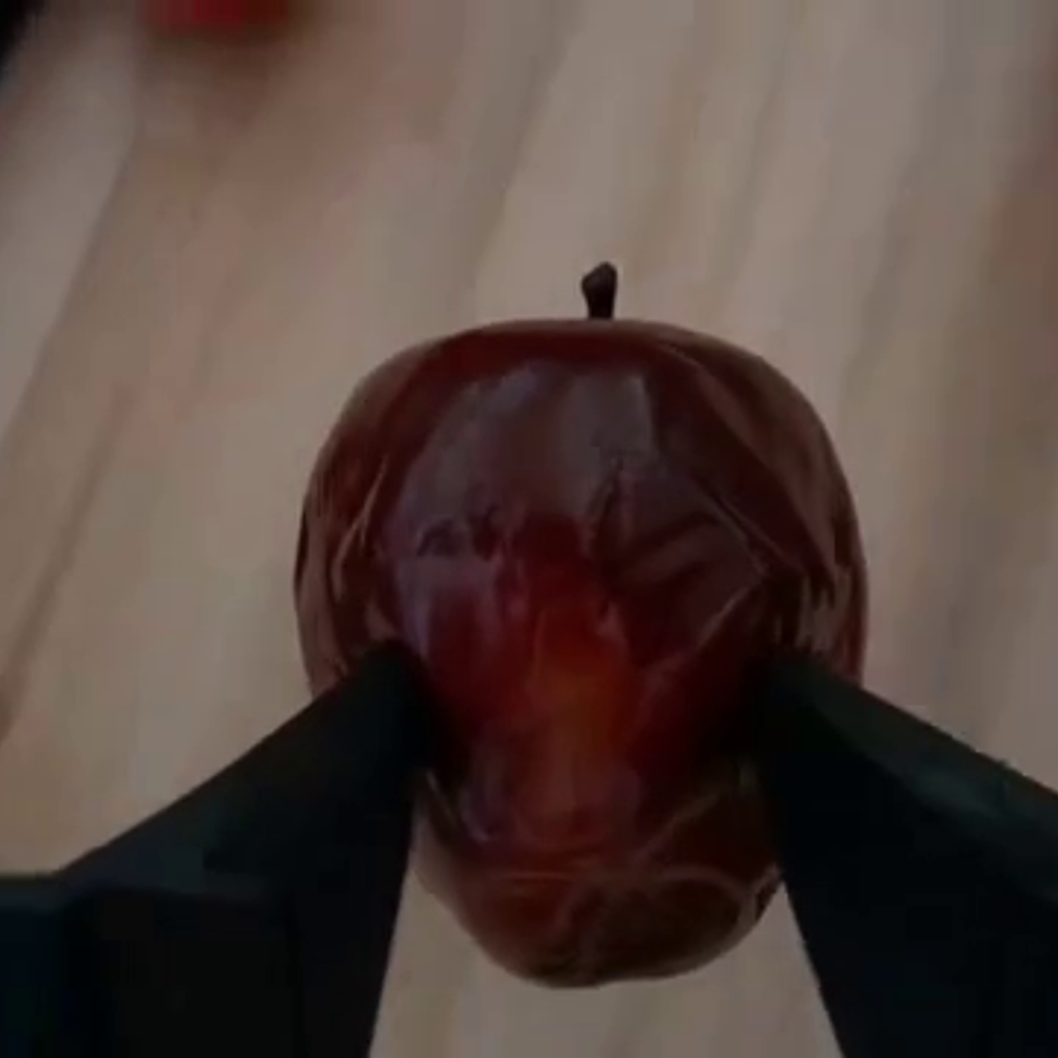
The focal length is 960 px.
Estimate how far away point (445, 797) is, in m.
0.101
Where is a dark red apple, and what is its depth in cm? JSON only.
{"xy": [580, 559], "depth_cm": 9.7}
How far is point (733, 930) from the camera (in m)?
0.110
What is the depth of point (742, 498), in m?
0.104
